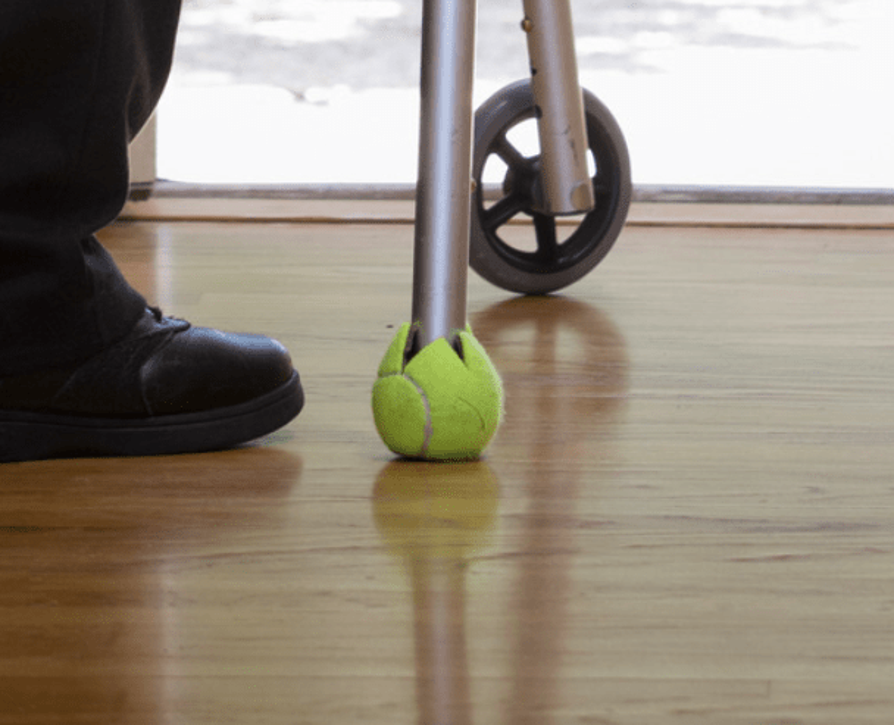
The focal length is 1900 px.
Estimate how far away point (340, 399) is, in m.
1.019
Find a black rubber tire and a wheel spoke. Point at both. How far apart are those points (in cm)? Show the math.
Black rubber tire: at (522, 191), depth ≈ 129.8 cm
Wheel spoke: at (546, 238), depth ≈ 131.2 cm
Offset across the image ≈ 3.6 cm
Depth offset = 131.2 − 129.8 = 1.4 cm
Straight-line distance = √(offset across the image² + depth offset²) = √(3.6² + 1.4²) = 3.9 cm
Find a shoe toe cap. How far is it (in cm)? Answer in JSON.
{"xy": [212, 371], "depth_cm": 91.6}
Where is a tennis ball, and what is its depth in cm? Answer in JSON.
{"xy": [437, 399], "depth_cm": 88.7}
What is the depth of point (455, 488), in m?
0.871
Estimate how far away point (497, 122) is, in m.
1.285
